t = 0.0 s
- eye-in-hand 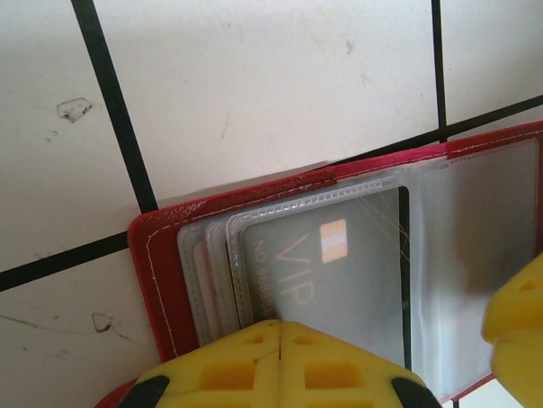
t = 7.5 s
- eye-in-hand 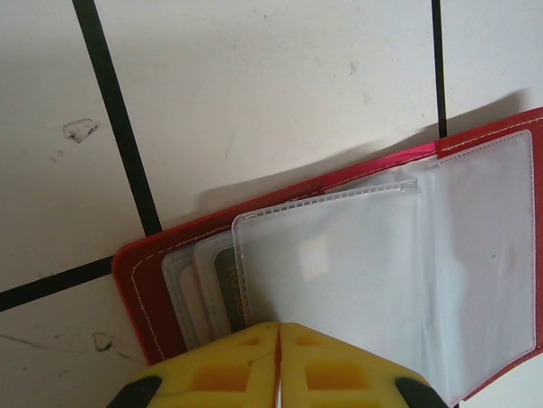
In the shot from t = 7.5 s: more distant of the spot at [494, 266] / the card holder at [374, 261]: The spot at [494, 266].
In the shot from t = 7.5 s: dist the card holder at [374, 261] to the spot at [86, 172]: 8 cm.
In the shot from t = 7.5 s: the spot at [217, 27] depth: 8 cm.
